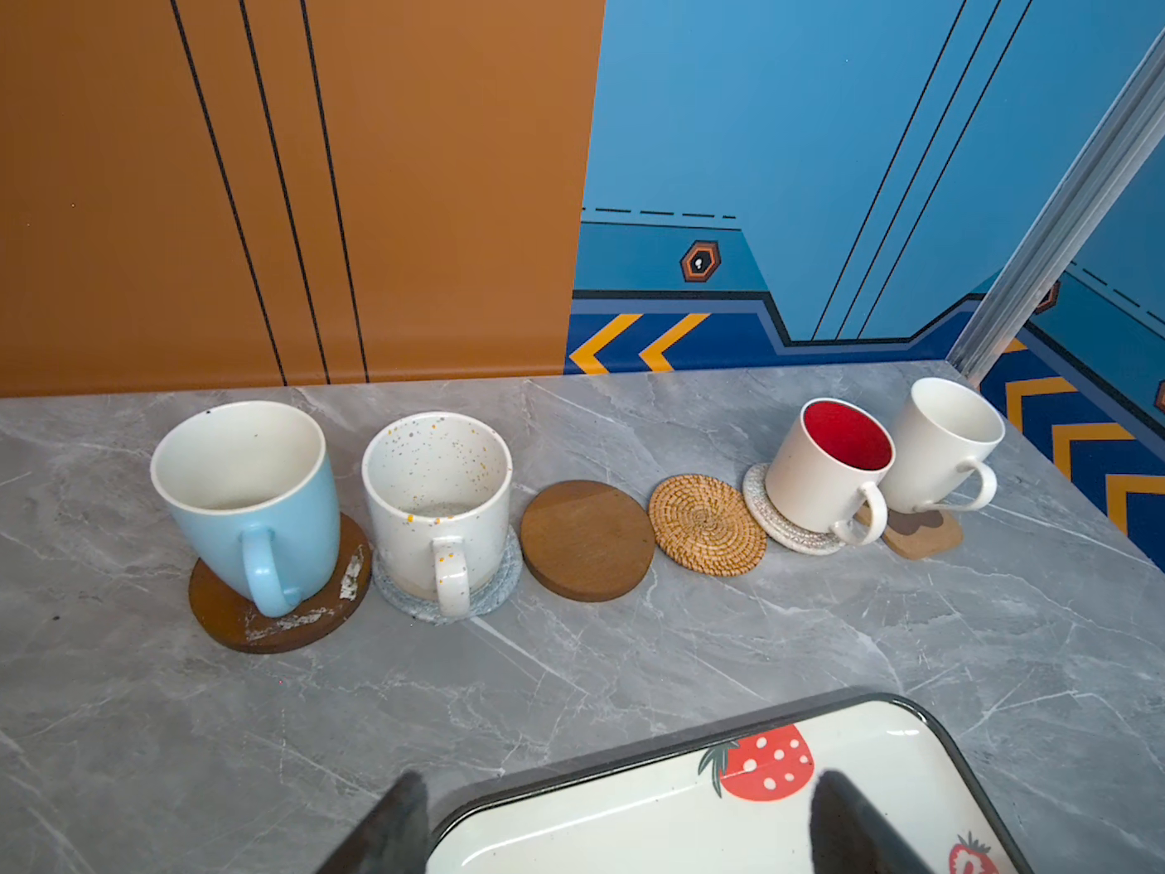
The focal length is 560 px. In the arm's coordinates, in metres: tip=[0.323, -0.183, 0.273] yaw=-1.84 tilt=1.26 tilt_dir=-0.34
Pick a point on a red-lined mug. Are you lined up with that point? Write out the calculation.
Red-lined mug: pixel (823, 483)
Where the gripper would land, going straight down: below the picture
Offset right in the picture ≈ 0.210 m
Offset up in the picture ≈ 0.293 m
Picture right, in the arm's axes = (cos(yaw), sin(yaw)) = (cos(-1.84), sin(-1.84)) = (-0.266, -0.964)
Picture up, in the arm's axes = (-sin(yaw), cos(yaw)) = (0.964, -0.266)
Move = offset right · picture right + offset up · picture up = 0.210 · (-0.266, -0.964) + 0.293 · (0.964, -0.266) = (0.227, -0.280) m
Target = tip + move = (0.323, -0.183) + (0.227, -0.280) = (0.550, -0.463) m
Length of the move = √(0.227² + (-0.280)²) = 0.360 m
Lined up (within 0.02 m)? 0.360 ≥ 0.02, so no
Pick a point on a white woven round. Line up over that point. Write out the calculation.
White woven round: pixel (782, 528)
Where the gripper would land, going straight down: below the picture
Offset right in the picture ≈ 0.198 m
Offset up in the picture ≈ 0.293 m
Picture right, in the arm's axes = (cos(yaw), sin(yaw)) = (cos(-1.84), sin(-1.84)) = (-0.266, -0.964)
Picture up, in the arm's axes = (-sin(yaw), cos(yaw)) = (0.964, -0.266)
Move = offset right · picture right + offset up · picture up = 0.198 · (-0.266, -0.964) + 0.293 · (0.964, -0.266) = (0.230, -0.269) m
Target = tip + move = (0.323, -0.183) + (0.230, -0.269) = (0.553, -0.452) m
Length of the move = √(0.230² + (-0.269)²) = 0.354 m
Lined up already (within 0.02 m)? 0.354 ≥ 0.02, so no
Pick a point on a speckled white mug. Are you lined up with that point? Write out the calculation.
Speckled white mug: pixel (437, 494)
Where the gripper would land, going straight down: below the picture
Offset right in the picture ≈ -0.089 m
Offset up in the picture ≈ 0.256 m
Picture right, in the arm's axes = (cos(yaw), sin(yaw)) = (cos(-1.84), sin(-1.84)) = (-0.266, -0.964)
Picture up, in the arm's axes = (-sin(yaw), cos(yaw)) = (0.964, -0.266)
Move = offset right · picture right + offset up · picture up = -0.089 · (-0.266, -0.964) + 0.256 · (0.964, -0.266) = (0.270, 0.018) m
Target = tip + move = (0.323, -0.183) + (0.270, 0.018) = (0.593, -0.165) m
Length of the move = √(0.270² + 0.018²) = 0.271 m
Lined up (within 0.02 m)? 0.271 ≥ 0.02, so no
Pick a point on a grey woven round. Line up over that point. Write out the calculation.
Grey woven round: pixel (497, 586)
Where the gripper would land, going straight down: below the picture
Offset right in the picture ≈ -0.038 m
Offset up in the picture ≈ 0.215 m
Picture right, in the arm's axes = (cos(yaw), sin(yaw)) = (cos(-1.84), sin(-1.84)) = (-0.266, -0.964)
Picture up, in the arm's axes = (-sin(yaw), cos(yaw)) = (0.964, -0.266)
Move = offset right · picture right + offset up · picture up = -0.038 · (-0.266, -0.964) + 0.215 · (0.964, -0.266) = (0.217, -0.021) m
Target = tip + move = (0.323, -0.183) + (0.217, -0.021) = (0.540, -0.204) m
Length of the move = √(0.217² + (-0.021)²) = 0.218 m
Lined up already (within 0.02 m)? 0.218 ≥ 0.02, so no
